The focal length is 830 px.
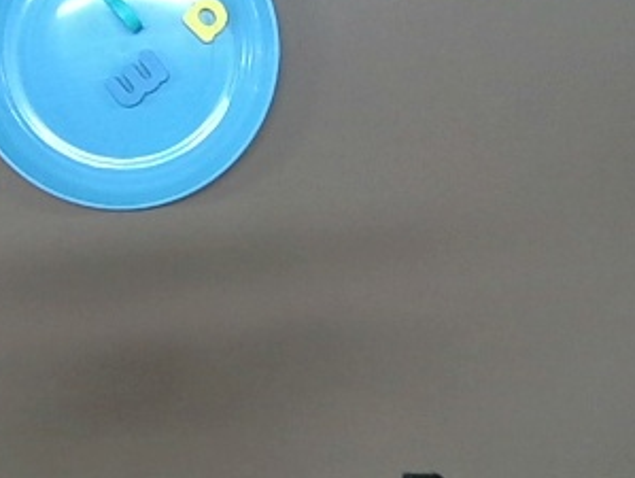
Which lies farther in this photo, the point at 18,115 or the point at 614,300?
the point at 614,300

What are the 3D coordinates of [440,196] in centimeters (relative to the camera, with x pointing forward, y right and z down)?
(56.6, 8.1, -2.9)

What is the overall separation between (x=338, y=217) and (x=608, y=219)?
18.6cm

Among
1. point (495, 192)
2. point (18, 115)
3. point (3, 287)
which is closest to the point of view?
point (18, 115)

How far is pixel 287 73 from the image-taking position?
532 mm

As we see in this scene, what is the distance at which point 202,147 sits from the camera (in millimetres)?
520

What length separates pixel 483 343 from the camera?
0.59 m

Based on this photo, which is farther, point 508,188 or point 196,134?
point 508,188

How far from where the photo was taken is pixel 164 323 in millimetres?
552

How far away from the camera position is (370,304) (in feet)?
1.88

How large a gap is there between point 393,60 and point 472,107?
62 millimetres

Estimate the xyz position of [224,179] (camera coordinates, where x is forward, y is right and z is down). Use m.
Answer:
(0.539, -0.062, -0.039)

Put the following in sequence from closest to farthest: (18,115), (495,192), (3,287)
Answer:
1. (18,115)
2. (3,287)
3. (495,192)

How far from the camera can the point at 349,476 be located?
0.60 meters

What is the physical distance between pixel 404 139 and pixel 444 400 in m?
0.19

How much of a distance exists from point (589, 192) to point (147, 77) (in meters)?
0.31

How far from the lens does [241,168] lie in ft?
1.77

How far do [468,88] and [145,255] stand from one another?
241 mm

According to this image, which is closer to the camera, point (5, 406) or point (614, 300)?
point (5, 406)

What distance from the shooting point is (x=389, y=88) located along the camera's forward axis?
0.55m

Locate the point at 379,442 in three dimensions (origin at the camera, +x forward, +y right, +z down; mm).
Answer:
(596, 41, 142)

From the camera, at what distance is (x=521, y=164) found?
1.874ft

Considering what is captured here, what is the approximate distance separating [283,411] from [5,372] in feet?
0.63
